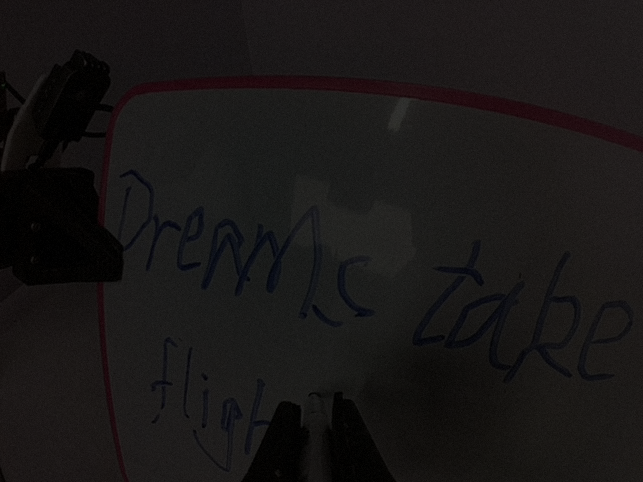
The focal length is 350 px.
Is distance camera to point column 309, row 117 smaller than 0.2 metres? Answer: yes
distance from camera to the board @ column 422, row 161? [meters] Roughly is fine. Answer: approx. 0.11 metres
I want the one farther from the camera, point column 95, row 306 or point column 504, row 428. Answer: point column 95, row 306
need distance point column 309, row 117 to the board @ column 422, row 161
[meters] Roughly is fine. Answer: approx. 0.05 metres
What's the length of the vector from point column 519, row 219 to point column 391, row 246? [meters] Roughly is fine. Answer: approx. 0.05 metres
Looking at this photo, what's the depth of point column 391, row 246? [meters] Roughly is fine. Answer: approx. 0.12 metres
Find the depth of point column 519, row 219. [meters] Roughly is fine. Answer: approx. 0.10 metres
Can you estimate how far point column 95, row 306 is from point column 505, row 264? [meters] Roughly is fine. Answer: approx. 0.47 metres
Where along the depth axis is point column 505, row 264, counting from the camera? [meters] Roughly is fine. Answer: approx. 0.11 metres
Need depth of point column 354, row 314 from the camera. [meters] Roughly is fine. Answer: approx. 0.13 metres
